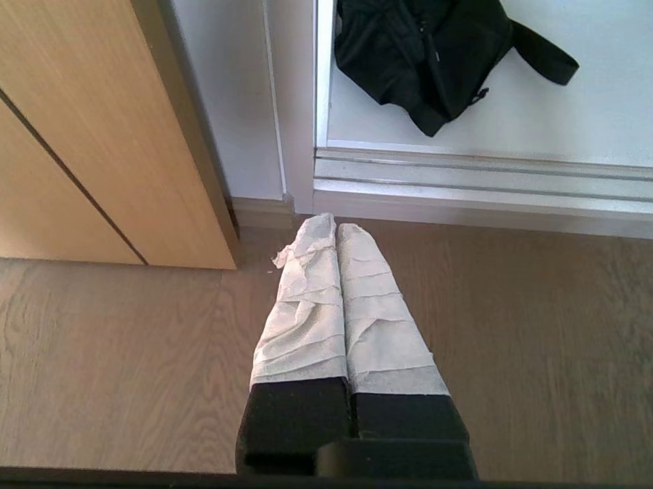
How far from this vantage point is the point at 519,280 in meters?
0.75

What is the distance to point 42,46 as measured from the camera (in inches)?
12.54

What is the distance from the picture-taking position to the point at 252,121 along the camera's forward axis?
0.56m

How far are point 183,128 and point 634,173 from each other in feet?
2.44

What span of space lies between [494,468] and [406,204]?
417 millimetres

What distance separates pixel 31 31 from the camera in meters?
0.31

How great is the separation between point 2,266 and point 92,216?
307 mm

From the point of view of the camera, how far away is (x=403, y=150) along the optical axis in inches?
30.54

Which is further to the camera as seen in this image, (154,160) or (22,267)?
(22,267)

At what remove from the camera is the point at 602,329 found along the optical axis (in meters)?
0.72

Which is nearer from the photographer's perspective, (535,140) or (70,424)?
(70,424)

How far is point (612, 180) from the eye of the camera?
0.77m

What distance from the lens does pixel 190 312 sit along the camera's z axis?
702 millimetres

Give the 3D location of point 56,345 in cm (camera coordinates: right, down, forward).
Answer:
(-43.4, 16.2, 66.7)

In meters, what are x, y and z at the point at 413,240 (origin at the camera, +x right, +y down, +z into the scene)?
(0.148, -0.007, 0.778)

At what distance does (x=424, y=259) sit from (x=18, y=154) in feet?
1.97

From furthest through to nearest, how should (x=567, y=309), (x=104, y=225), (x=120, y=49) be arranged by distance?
(x=567, y=309), (x=104, y=225), (x=120, y=49)

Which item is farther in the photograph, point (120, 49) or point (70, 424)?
point (70, 424)

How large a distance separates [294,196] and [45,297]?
452 mm

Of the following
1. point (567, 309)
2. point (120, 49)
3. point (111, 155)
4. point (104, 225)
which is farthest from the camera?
point (567, 309)

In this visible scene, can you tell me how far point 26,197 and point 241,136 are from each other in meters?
0.28

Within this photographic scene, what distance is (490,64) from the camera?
0.82m

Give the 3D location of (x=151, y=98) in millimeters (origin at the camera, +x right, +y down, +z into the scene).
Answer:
(-150, -125, 366)
